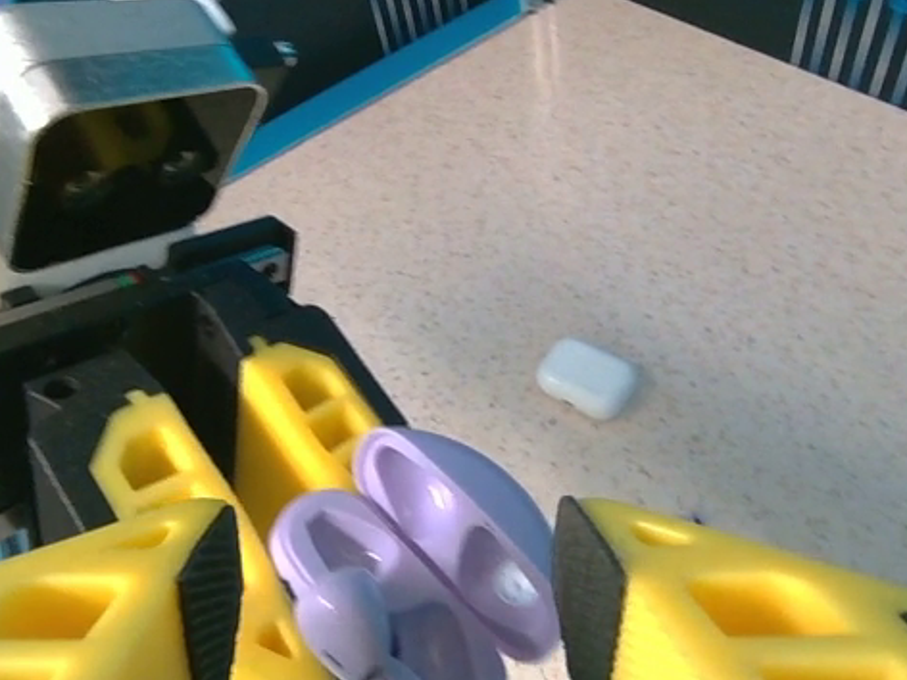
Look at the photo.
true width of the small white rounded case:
2.3 in
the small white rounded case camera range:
18.7 in
